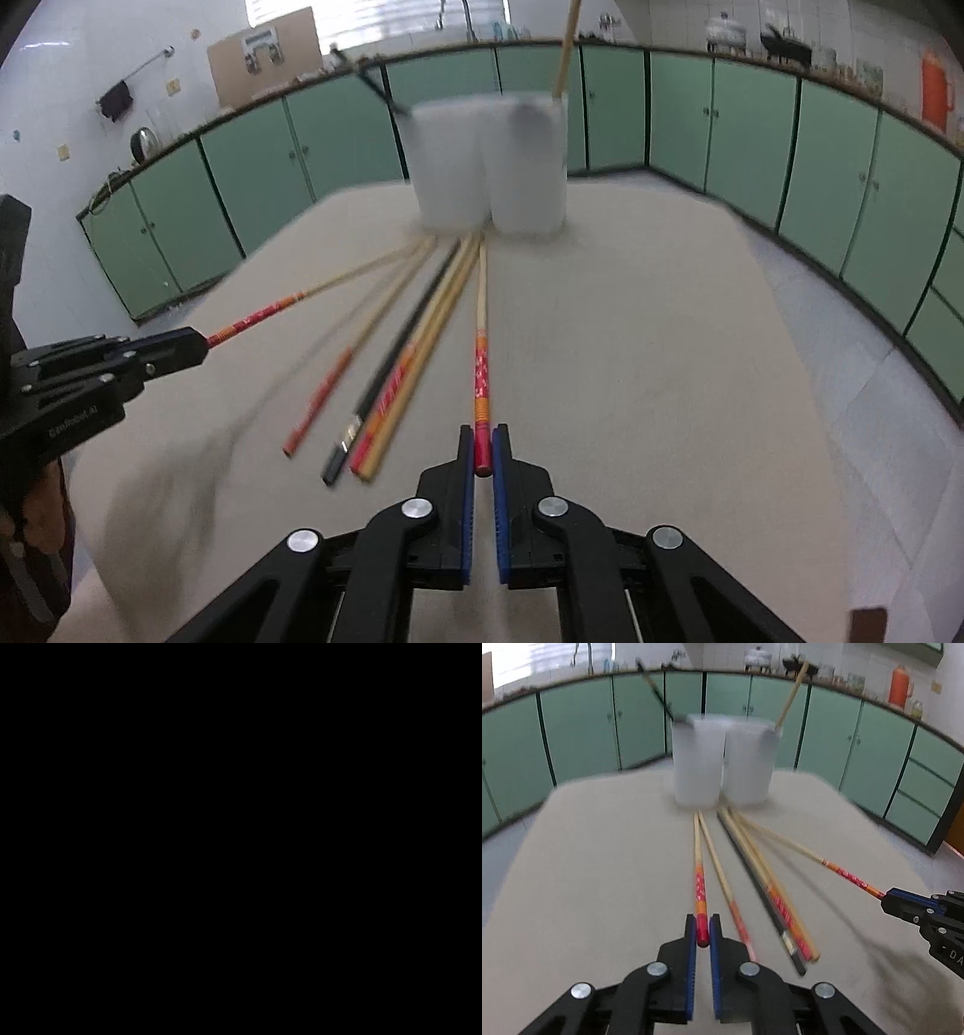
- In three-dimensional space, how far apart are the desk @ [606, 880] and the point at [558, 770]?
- 143.6 cm
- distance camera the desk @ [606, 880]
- 22.6 cm
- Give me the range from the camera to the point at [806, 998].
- 6.4 cm
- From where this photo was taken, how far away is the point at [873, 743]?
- 123.5 cm
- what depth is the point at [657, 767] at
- 176.4 cm
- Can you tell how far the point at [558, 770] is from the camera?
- 123.3 cm
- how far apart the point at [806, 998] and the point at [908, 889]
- 29.1 cm
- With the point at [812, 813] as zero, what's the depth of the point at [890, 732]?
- 75.2 cm
